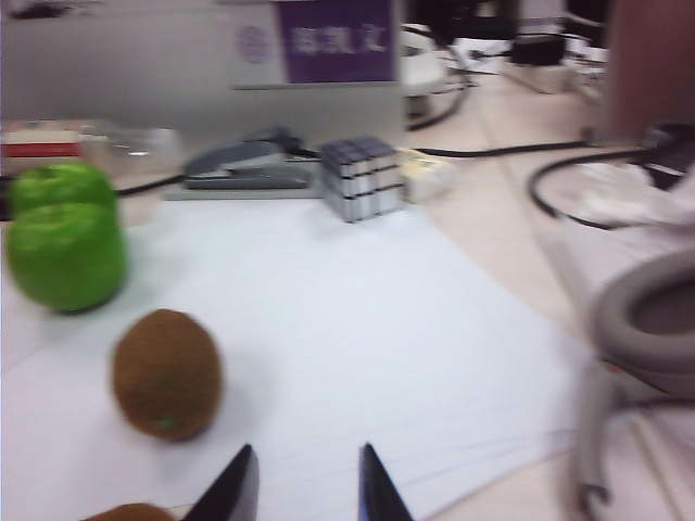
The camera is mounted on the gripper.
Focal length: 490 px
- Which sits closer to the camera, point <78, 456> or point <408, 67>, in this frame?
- point <78, 456>
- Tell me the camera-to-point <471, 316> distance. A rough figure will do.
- 335 millimeters
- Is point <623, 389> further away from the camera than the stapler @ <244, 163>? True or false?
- false
